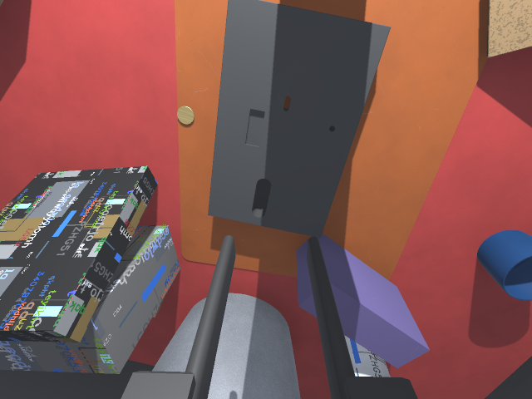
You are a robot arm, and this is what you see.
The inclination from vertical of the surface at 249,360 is 6 deg.
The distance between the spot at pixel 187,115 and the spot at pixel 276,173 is 11.7 centimetres.
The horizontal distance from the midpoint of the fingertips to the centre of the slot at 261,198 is 5.0 centimetres.
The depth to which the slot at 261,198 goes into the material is 2.3 centimetres.
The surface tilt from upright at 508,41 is 61 deg.
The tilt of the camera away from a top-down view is 26 deg.
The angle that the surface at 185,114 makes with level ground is 0 deg.
